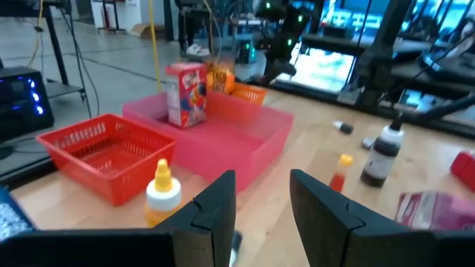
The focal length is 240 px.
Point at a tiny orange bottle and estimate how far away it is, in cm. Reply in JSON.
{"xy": [164, 188], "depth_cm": 18.8}
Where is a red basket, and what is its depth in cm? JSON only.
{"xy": [106, 150], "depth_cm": 39.0}
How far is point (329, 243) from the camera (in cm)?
6.9
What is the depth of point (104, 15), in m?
5.518
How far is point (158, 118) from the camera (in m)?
0.477
